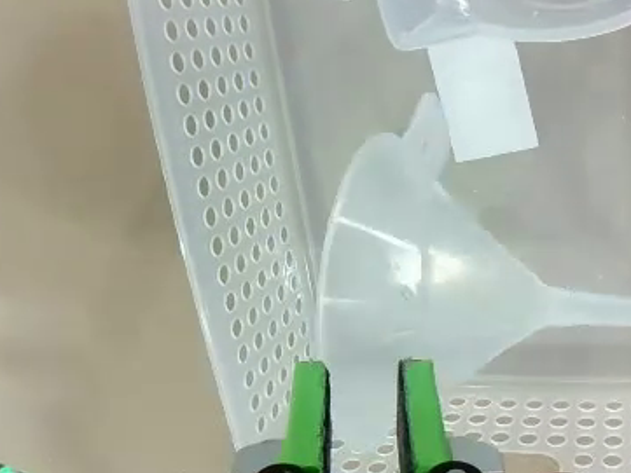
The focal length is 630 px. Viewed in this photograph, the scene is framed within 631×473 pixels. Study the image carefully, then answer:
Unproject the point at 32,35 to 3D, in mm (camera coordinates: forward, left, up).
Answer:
(333, 167, 118)

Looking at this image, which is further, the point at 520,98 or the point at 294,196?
the point at 294,196

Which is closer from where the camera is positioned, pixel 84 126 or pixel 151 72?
pixel 151 72

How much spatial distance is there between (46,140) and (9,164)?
0.138ft

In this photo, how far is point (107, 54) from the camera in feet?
1.036

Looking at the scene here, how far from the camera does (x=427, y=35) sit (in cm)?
24.4

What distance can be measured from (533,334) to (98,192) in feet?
0.809

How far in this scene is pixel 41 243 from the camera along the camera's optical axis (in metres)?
0.384

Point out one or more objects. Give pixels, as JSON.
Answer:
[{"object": "clear funnel", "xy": [425, 273]}]

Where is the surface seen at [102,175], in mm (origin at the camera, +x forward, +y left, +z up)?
(344, 121, 35)

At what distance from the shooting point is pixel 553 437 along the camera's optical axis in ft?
0.807

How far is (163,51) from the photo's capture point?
8.63 inches

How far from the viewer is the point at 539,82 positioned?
239 millimetres

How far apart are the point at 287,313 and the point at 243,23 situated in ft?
0.432

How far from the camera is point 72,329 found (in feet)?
1.306

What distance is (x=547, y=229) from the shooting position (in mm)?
257

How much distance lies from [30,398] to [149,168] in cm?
24.5

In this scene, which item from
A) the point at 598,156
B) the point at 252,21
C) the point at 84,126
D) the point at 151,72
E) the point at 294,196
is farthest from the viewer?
the point at 84,126
